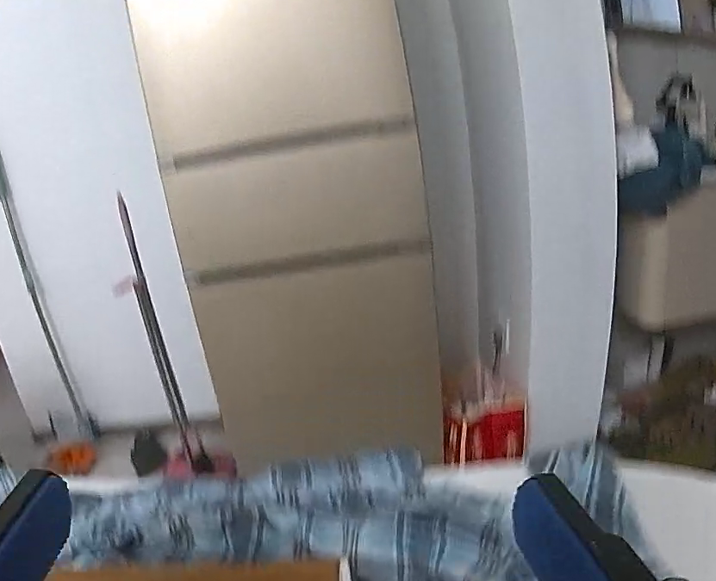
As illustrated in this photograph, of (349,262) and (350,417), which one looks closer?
(349,262)

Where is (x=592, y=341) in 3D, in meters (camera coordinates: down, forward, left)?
(0.124, 1.296, -0.620)

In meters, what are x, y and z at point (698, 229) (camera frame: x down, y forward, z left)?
(-0.169, 1.166, -0.891)

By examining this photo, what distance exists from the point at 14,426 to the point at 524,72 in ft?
7.429

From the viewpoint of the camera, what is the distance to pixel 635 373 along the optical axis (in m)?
1.777

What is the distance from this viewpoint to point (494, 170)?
53.92 inches

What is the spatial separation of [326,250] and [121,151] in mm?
803

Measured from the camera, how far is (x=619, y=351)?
5.730 ft

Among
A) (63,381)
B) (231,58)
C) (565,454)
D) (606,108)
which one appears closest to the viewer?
(565,454)

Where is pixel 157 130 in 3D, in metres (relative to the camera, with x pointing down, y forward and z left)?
(-0.326, 0.969, 0.391)

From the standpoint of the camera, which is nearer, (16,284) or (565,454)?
(565,454)

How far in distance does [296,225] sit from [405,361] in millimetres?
388

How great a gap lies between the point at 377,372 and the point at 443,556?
2.860ft

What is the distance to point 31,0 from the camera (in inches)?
48.75

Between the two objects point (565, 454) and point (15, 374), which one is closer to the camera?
point (565, 454)

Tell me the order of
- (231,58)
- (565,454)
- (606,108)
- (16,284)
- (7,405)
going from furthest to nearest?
(7,405) → (16,284) → (606,108) → (231,58) → (565,454)

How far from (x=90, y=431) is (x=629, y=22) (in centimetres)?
234.4

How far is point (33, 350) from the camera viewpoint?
1.630 m

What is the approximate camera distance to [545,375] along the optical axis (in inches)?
52.06

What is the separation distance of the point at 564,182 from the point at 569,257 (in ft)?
0.596

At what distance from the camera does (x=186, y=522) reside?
1.161 ft

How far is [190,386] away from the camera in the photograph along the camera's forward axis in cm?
171.4

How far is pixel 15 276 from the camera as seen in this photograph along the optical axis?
153.5 centimetres
